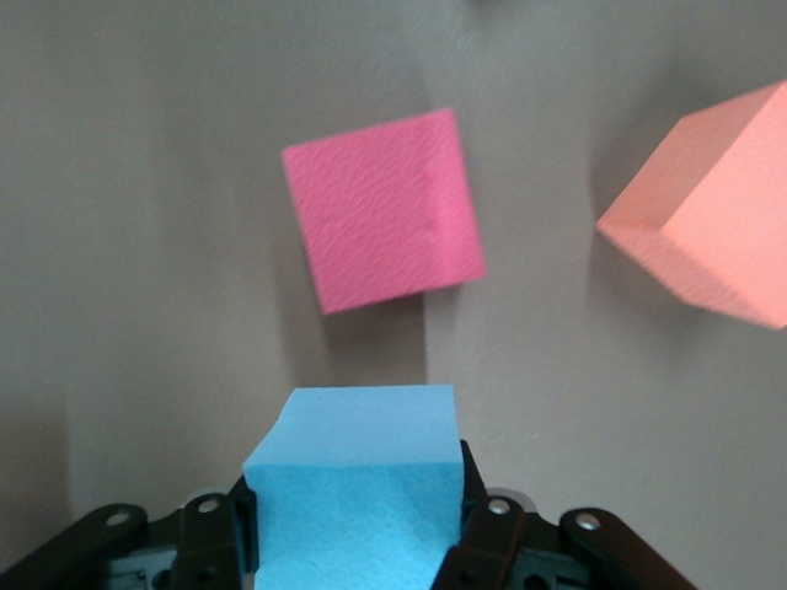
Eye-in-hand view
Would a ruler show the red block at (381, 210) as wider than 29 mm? yes
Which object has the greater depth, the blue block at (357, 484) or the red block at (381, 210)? red block
